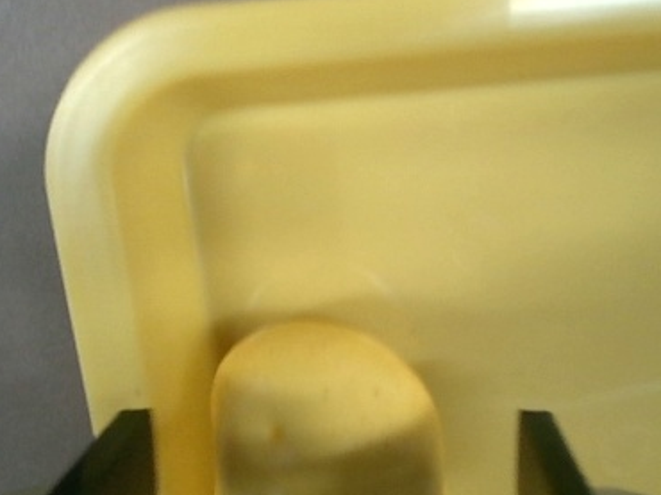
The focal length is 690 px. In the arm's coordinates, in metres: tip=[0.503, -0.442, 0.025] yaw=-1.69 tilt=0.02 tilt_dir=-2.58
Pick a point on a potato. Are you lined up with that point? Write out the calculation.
Potato: pixel (324, 465)
Going straight down, the gripper lands at: (337, 460)
Error right in the picture: about -0.003 m
Error up in the picture: about 0.000 m
Picture right, in the arm's axes = (cos(yaw), sin(yaw)) = (cos(-1.69), sin(-1.69)) = (-0.119, -0.993)
Picture up, in the arm's axes = (-sin(yaw), cos(yaw)) = (0.993, -0.119)
Move = error right * picture right + error up * picture up = -0.003 * (-0.119, -0.993) + 0.000 * (0.993, -0.119) = (0.000, 0.003) m
Goal = tip + move = (0.503, -0.442) + (0.000, 0.003) = (0.503, -0.439) m
Length of the move = sqrt(0.000^2 + 0.003^2) = 0.003 m
Lined up (within 0.02 m)? 0.003 < 0.02, so yes
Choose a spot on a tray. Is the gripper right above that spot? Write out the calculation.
Tray: pixel (554, 25)
Going straight down, the gripper lands at: (337, 460)
Error right in the picture: about 0.053 m
Error up in the picture: about 0.102 m
Picture right, in the arm's axes = (cos(yaw), sin(yaw)) = (cos(-1.69), sin(-1.69)) = (-0.119, -0.993)
Picture up, in the arm's axes = (-sin(yaw), cos(yaw)) = (0.993, -0.119)
Move = error right * picture right + error up * picture up = 0.053 * (-0.119, -0.993) + 0.102 * (0.993, -0.119) = (0.095, -0.065) m
Goal = tip + move = (0.503, -0.442) + (0.095, -0.065) = (0.598, -0.507) m
Length of the move = sqrt(0.095^2 + (-0.065)^2) = 0.115 m
Lined up (within 0.02 m)? 0.115 >= 0.02, so no
